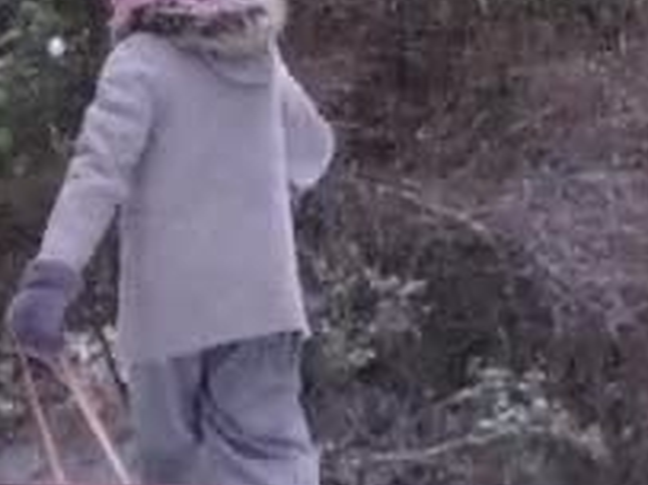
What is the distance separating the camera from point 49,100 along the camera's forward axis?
9.76m

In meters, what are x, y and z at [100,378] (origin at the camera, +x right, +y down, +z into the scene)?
(-0.94, 0.57, 10.65)

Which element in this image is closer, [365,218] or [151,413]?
[151,413]

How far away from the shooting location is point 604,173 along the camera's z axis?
31.9ft

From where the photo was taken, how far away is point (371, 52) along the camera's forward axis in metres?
9.79

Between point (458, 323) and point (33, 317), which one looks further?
point (458, 323)

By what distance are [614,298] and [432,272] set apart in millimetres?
713

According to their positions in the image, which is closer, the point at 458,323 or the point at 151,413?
the point at 151,413

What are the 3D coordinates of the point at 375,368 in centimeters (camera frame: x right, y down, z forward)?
(20, 49, 1001)

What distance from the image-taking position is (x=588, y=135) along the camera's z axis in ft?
32.1

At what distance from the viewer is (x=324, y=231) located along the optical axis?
9.80 m

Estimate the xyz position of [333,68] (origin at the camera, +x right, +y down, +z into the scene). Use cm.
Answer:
(4, -66, 964)

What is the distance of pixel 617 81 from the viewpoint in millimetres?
9833

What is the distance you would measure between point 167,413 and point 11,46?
4.53 metres

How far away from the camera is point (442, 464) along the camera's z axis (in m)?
10.0

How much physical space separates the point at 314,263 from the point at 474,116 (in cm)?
83

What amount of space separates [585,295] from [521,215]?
402mm

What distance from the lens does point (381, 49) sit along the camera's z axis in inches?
386

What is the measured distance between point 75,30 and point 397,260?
154 centimetres

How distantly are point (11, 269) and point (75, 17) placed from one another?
131 centimetres

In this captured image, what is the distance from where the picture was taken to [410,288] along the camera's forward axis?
9667 mm
